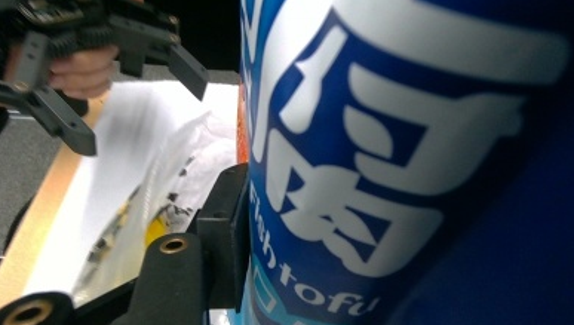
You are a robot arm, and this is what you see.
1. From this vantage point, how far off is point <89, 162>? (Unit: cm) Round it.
About 28 centimeters.
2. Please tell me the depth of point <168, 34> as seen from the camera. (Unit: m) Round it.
That's 0.25 meters.
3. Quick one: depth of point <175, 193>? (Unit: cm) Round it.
I'd say 22 centimeters.
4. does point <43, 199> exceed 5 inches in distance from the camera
Yes
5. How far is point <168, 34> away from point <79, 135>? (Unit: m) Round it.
Around 0.11 meters.
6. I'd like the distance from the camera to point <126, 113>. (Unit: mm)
About 319 millimeters.
